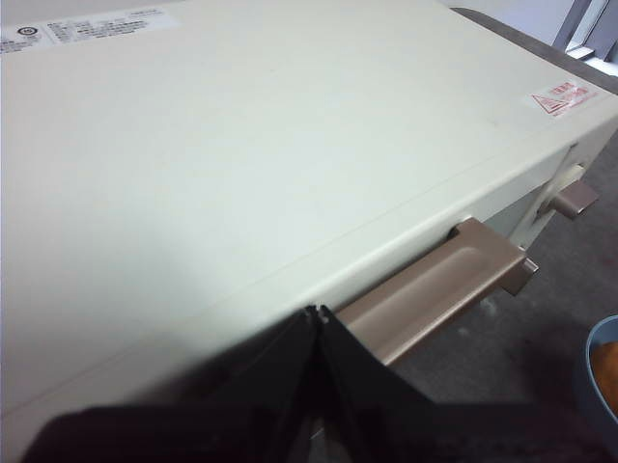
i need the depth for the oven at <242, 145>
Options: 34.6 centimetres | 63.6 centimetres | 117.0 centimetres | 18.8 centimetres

18.8 centimetres

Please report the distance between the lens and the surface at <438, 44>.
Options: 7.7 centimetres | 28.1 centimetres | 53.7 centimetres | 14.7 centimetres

28.1 centimetres

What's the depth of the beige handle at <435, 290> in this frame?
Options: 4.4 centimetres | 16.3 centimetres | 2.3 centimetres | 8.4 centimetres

16.3 centimetres

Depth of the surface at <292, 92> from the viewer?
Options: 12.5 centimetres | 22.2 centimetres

22.2 centimetres

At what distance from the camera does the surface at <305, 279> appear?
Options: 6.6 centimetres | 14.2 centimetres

14.2 centimetres

